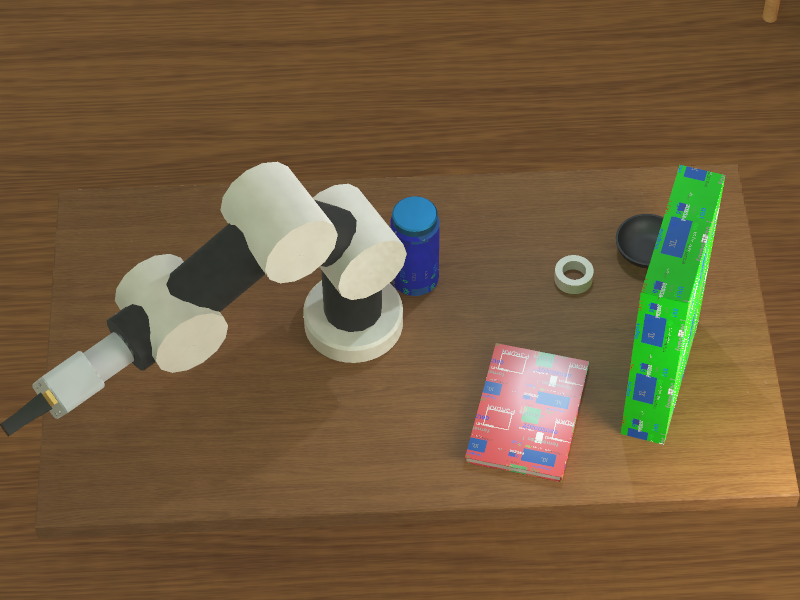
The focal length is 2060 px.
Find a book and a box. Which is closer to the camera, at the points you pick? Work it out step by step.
Book: pixel (527, 412), depth ~ 263.2 cm
Box: pixel (671, 303), depth ~ 238.1 cm
Depths: 238.1 < 263.2
Answer: box
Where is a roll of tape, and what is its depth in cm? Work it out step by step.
Position in the image: (575, 265)
Opposite edges: (555, 272), (592, 276)
Size in pixels = sqrt((592 - 555)**2 + (276 - 272)**2) = 37 px
Physical size ~ 4.9 cm
Distance = focal length * physical size / size in pixels = 2060 * 4.9 / 37 = 272.8 cm
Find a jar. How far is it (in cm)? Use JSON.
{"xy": [417, 244], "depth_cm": 266.3}
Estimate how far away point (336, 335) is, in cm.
267.8
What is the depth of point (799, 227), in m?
3.681
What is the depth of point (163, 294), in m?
2.497
